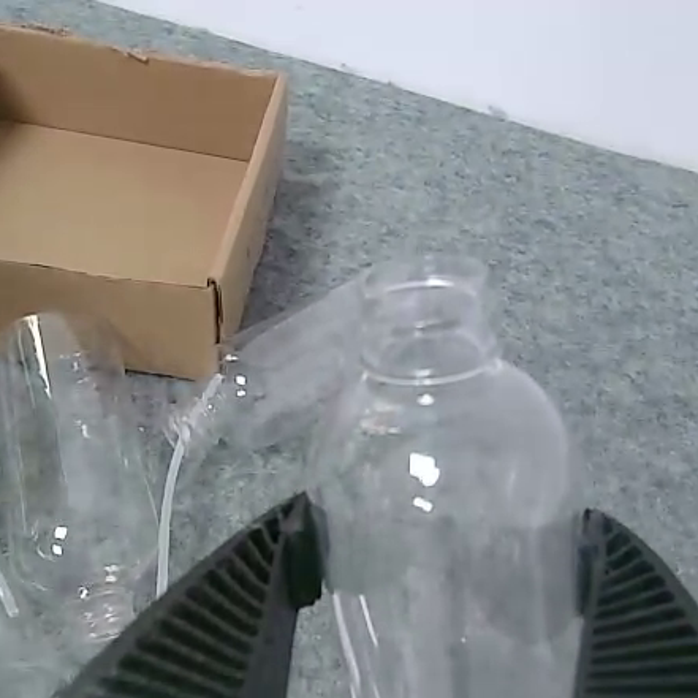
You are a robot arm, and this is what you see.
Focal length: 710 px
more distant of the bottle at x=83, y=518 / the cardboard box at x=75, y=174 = The cardboard box.
